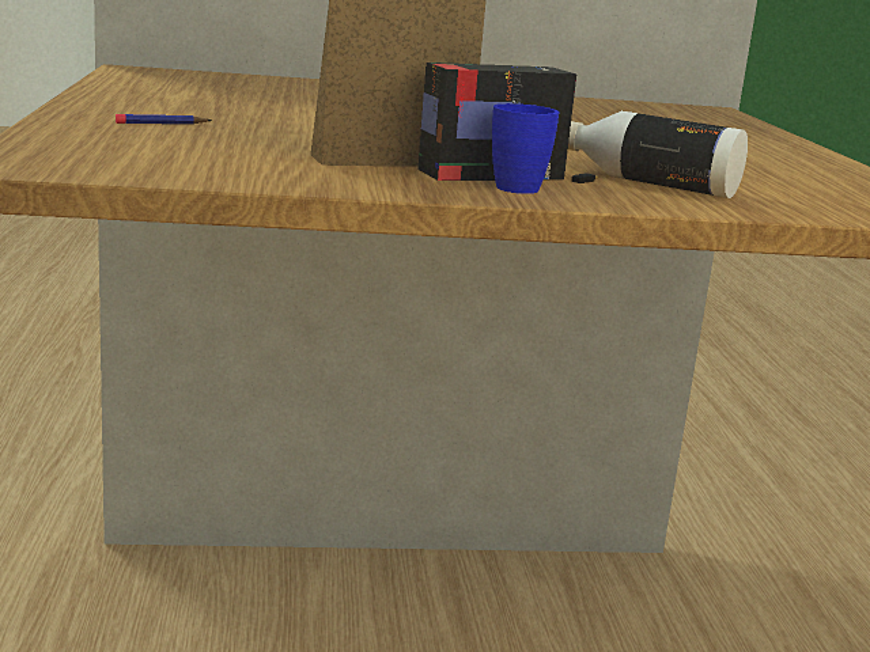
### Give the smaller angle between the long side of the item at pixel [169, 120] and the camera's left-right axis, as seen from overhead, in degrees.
~21°.

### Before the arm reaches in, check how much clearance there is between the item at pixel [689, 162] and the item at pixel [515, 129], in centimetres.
~8.9 cm.

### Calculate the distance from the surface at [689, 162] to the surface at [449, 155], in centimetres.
~23.8 cm.

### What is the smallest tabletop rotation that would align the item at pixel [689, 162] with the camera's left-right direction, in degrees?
~31°.

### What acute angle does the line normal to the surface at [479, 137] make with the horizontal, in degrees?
~0°.

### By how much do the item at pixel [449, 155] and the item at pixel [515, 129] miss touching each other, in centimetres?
~0.5 cm.

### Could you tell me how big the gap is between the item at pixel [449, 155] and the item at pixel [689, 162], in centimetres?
~2.4 cm.

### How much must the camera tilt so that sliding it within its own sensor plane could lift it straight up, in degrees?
~19°.

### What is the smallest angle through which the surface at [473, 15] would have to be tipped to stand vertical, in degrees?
~0°.

